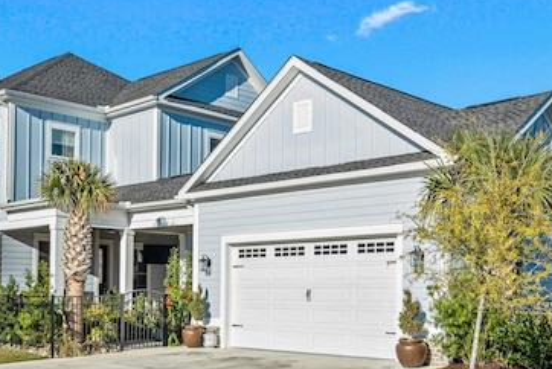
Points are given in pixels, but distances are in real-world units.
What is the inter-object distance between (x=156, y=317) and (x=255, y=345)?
106 inches

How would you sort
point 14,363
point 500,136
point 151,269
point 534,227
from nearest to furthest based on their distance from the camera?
point 534,227, point 500,136, point 14,363, point 151,269

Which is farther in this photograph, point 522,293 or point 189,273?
point 189,273

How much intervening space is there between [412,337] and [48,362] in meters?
7.28

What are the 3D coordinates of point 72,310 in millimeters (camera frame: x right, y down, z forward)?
(-4557, 2819, 16939)

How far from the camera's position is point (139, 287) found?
24.3m

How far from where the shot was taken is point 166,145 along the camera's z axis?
81.6 feet

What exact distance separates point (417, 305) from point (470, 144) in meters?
4.07

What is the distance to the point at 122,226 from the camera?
2113cm

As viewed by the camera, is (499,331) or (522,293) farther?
(499,331)

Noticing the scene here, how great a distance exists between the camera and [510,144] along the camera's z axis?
11421mm

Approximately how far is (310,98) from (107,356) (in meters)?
7.28

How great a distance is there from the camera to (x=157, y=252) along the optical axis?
25.2 m

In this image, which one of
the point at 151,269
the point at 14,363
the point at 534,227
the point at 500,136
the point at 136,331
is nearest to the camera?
the point at 534,227

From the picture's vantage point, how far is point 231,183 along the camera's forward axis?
18411 millimetres

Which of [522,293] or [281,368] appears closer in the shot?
[522,293]

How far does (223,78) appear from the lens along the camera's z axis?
27.1 metres

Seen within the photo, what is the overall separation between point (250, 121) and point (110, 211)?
195 inches

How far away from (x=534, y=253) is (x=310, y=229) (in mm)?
6781

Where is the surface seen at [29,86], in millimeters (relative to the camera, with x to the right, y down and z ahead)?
(-7883, -3155, 24215)

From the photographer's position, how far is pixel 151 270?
24167 mm

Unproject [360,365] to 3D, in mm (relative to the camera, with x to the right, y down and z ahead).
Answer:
(1580, 3395, 14594)

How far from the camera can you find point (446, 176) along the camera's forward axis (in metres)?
11.6
